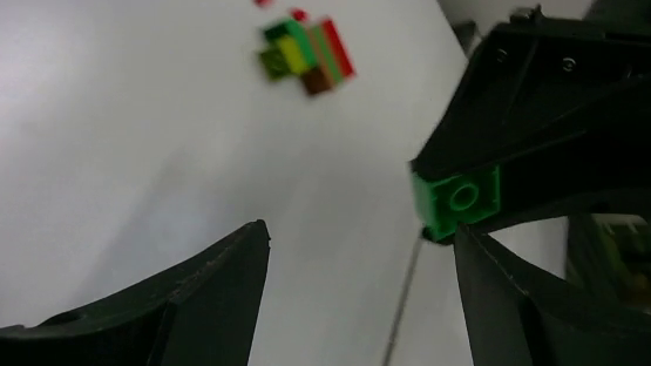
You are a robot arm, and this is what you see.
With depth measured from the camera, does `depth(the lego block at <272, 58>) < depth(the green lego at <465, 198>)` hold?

No

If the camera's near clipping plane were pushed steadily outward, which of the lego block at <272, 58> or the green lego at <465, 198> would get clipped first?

The green lego

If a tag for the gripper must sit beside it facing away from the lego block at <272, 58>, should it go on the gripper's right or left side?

Right

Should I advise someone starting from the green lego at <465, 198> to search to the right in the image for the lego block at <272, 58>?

No

